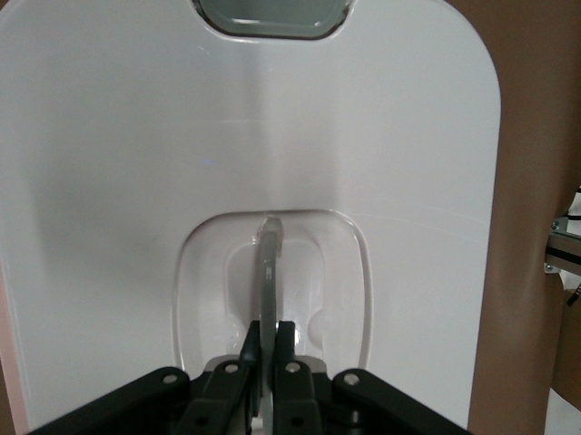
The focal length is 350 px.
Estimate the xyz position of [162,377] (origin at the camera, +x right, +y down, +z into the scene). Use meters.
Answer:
(-0.041, 0.049, 0.110)

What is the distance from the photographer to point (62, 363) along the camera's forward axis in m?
0.14

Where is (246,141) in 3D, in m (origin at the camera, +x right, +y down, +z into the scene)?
(-0.019, -0.033, 0.144)

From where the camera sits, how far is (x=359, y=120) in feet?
0.48

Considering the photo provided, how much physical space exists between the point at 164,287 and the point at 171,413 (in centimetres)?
5.9

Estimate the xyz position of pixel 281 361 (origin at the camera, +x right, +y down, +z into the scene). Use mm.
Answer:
(-4, 50, 125)

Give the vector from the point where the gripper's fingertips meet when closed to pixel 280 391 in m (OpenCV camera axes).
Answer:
(0.007, -0.012, -0.061)

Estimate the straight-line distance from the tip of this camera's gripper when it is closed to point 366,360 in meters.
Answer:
0.05

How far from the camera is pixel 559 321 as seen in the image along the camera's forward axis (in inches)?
19.86

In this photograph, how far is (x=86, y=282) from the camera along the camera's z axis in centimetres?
14.1

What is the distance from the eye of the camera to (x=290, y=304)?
0.501 feet

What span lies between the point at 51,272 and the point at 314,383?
0.361 ft

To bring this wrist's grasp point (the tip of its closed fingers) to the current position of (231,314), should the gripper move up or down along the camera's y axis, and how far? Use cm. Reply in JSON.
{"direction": "up", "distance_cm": 2.1}

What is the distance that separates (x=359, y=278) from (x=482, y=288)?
6.1 centimetres

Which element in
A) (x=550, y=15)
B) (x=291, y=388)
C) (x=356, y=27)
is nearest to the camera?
(x=291, y=388)

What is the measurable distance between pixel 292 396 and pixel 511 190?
0.46 m

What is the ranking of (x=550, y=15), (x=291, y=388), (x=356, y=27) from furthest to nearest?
(x=550, y=15) → (x=356, y=27) → (x=291, y=388)

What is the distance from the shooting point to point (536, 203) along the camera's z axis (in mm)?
456

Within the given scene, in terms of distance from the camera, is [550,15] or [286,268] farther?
[550,15]

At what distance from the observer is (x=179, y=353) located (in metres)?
0.16

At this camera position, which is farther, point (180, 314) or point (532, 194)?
point (532, 194)

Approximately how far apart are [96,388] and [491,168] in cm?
19.6

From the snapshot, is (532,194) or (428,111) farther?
(532,194)

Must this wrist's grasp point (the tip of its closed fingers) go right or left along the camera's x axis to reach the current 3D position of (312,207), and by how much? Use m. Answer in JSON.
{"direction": "right", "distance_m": 0.019}

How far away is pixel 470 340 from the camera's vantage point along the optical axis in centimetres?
17.1

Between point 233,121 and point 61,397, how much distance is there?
0.14m

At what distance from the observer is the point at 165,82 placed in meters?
0.14
